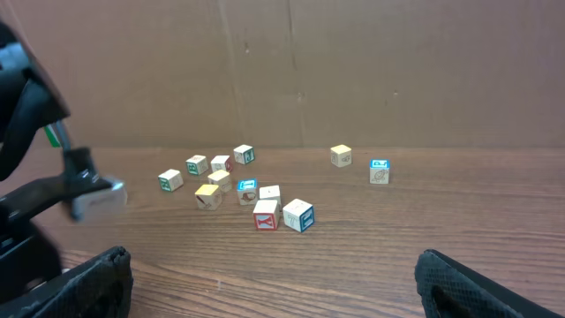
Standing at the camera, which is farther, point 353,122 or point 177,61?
point 177,61

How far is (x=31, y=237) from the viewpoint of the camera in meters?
0.196

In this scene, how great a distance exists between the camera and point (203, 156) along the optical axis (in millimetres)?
590

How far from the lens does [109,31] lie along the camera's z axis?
694mm

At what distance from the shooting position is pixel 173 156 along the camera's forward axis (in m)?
0.699

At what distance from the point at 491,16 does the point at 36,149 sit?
1.225m

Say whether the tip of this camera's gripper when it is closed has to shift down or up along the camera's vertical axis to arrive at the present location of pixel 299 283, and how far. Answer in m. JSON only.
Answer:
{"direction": "down", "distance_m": 0.103}

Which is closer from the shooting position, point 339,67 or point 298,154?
point 339,67

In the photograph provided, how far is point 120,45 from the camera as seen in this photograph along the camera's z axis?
702 mm

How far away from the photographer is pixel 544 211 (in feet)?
1.199

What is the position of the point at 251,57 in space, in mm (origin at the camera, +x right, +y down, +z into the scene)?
(-61, -210, 603)

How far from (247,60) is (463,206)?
1.553 ft

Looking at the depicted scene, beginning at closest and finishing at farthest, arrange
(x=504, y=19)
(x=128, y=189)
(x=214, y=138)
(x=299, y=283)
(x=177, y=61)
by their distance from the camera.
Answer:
1. (x=299, y=283)
2. (x=504, y=19)
3. (x=128, y=189)
4. (x=177, y=61)
5. (x=214, y=138)

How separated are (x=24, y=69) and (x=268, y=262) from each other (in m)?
0.288

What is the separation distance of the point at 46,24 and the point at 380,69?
861 mm

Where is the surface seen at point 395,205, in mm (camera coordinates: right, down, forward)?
(168, 69, 415)

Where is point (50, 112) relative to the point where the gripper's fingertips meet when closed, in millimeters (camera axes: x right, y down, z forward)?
(-151, -65, 92)

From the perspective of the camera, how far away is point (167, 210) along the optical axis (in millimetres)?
482

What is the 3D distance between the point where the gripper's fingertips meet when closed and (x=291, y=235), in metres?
0.300

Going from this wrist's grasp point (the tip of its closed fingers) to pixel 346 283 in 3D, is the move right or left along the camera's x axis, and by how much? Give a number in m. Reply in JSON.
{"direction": "right", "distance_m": 0.071}

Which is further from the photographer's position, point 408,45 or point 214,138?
point 214,138

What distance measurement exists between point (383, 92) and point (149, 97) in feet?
1.881

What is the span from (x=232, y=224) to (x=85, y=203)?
0.217m

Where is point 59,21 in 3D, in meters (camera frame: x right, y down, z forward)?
(-0.572, -0.353, 0.735)

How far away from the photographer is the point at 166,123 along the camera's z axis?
2.502ft

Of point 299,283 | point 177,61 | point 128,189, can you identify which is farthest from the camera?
point 177,61

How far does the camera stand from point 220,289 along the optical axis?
1.050ft
